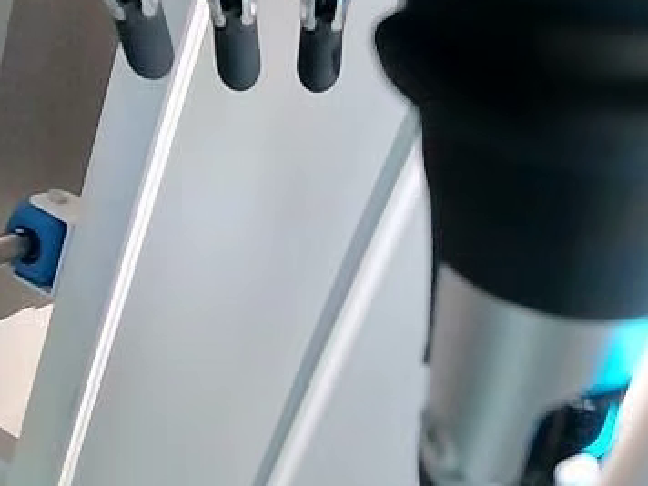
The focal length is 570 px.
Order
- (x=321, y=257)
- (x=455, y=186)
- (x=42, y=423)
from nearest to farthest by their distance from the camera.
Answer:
(x=455, y=186) < (x=321, y=257) < (x=42, y=423)

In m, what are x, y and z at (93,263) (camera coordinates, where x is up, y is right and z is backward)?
(-0.012, -0.142, -0.343)

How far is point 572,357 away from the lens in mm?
74

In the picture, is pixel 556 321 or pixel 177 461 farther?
pixel 177 461

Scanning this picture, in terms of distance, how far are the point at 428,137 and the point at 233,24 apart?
0.124 metres

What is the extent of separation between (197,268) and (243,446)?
97mm

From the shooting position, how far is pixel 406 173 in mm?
257

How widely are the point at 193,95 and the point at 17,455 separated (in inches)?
11.67

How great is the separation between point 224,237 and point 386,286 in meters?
0.085

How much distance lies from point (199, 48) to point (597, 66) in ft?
0.828

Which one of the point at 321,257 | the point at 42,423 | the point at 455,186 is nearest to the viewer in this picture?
the point at 455,186

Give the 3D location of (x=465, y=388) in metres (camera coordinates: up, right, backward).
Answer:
(-0.022, 0.021, -0.084)

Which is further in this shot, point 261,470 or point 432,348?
point 261,470

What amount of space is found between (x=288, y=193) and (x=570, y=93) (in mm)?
220

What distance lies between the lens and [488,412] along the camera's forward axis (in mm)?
84

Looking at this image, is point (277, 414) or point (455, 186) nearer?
point (455, 186)

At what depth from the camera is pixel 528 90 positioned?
5.8 cm

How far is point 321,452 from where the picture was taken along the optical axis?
0.915 feet

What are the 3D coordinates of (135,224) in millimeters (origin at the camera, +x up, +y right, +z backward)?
(10, -99, -292)

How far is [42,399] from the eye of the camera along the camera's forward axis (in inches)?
14.67

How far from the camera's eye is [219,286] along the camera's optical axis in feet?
0.939

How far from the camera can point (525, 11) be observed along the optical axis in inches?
2.17

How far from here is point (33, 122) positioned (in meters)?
0.729
